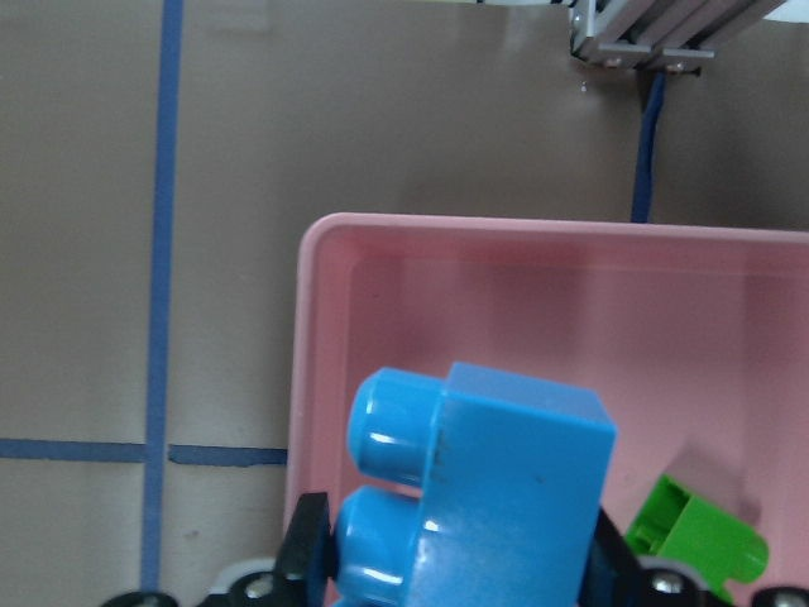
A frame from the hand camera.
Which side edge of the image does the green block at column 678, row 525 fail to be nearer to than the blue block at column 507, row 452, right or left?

left

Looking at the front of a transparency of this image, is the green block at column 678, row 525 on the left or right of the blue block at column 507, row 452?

right

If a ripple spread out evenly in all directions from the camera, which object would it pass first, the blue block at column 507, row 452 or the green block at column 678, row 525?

the blue block

